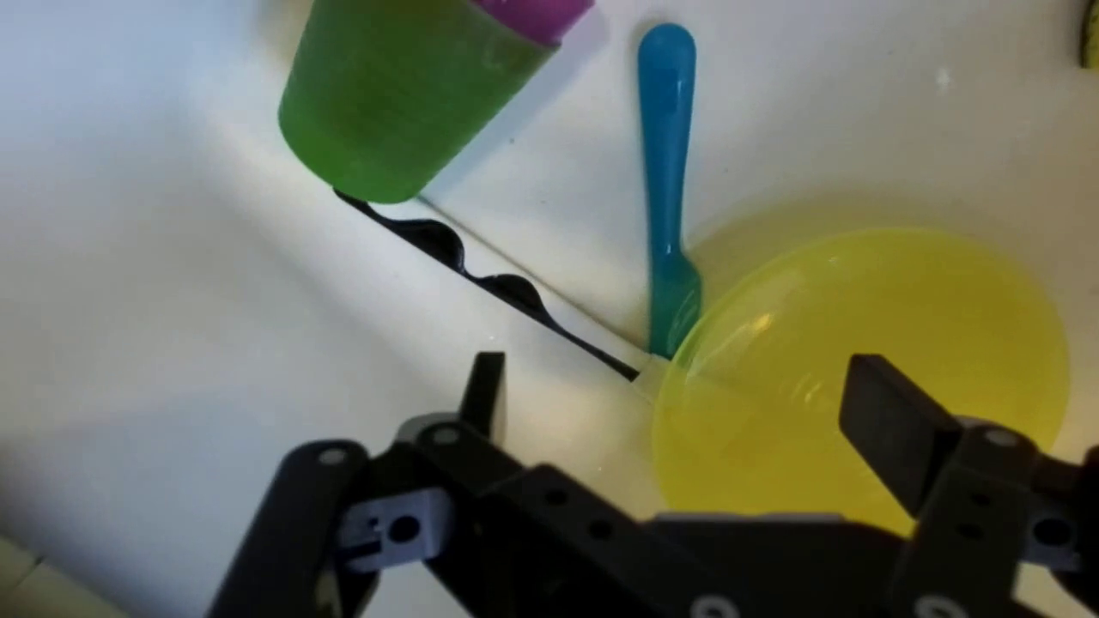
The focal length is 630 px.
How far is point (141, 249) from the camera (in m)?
0.280
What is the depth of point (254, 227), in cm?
27.9
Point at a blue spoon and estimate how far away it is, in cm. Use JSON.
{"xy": [665, 54], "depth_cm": 24.8}
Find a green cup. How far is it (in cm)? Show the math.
Pixel: (409, 69)
Edges: (301, 38), (475, 134)
Size in the image = sqrt((475 - 301)^2 + (134 - 38)^2) = 199 px
Real size: about 6.5 cm
Distance = focal length * real size / size in the image = 630 * 6.5 / 199 = 20.6 cm
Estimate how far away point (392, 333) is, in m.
0.305
